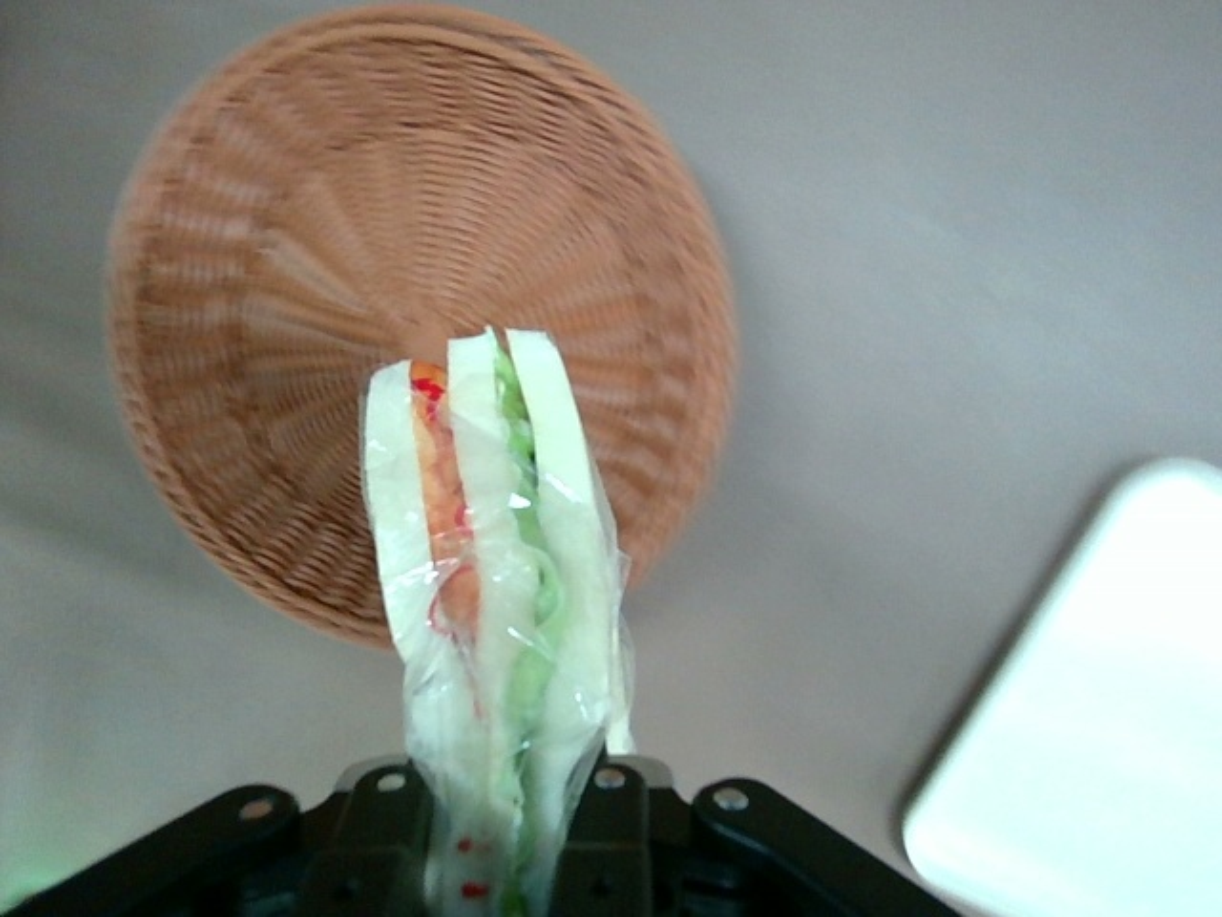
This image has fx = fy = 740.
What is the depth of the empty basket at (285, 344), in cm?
34.9
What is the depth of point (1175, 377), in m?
0.359
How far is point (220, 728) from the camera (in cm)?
45.1
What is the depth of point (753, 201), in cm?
36.1
